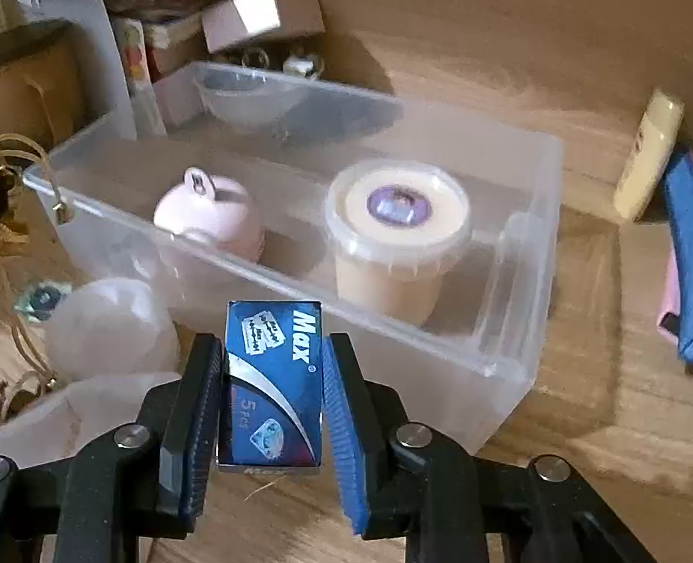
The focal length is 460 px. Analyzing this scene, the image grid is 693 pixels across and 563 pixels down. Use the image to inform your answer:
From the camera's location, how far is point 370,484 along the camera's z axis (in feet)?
0.246

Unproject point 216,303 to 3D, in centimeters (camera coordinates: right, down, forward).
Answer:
(-5.6, 1.0, 19.5)

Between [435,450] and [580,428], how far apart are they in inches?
6.64

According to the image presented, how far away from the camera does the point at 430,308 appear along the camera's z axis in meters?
0.228

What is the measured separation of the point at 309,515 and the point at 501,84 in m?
0.325

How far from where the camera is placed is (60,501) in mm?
62

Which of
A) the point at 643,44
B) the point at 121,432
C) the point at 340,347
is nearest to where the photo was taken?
the point at 121,432

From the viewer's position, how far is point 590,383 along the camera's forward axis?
0.223 meters

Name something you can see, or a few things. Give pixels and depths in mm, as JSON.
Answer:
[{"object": "lidded cream tub", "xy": [394, 232], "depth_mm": 193}, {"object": "small tube", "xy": [647, 158], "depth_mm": 273}, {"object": "pink round jar", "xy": [210, 213], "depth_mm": 231}]

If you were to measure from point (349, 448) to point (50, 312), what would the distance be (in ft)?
0.684

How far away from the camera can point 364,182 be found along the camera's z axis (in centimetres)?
21.5

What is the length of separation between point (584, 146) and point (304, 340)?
0.321 m

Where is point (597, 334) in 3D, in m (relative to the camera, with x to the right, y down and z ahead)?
(0.150, 0.034, 0.245)

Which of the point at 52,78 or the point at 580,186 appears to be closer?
the point at 52,78

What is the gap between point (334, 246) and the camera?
0.656ft

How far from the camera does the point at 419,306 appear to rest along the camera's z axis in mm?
215

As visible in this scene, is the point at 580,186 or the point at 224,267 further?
the point at 580,186

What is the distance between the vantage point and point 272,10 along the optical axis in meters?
0.285
